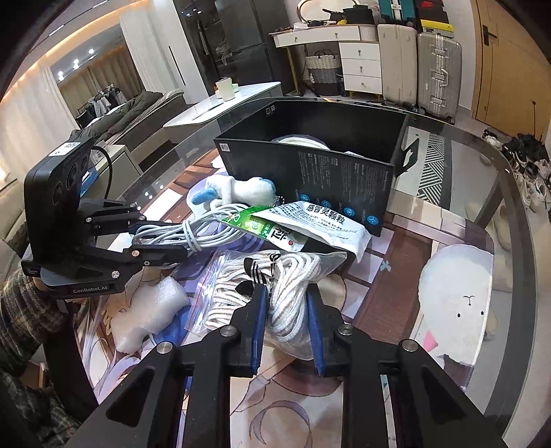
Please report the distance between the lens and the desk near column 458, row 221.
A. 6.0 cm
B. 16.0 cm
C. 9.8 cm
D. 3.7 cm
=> B.
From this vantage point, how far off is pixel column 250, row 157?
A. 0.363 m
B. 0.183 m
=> B.
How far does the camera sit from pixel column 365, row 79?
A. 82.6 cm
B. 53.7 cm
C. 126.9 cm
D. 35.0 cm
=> C.
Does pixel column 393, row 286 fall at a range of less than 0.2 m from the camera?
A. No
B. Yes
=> B.
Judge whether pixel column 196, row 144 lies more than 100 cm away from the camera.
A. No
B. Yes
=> A.
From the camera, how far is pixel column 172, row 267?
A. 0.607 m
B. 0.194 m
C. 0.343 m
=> B.
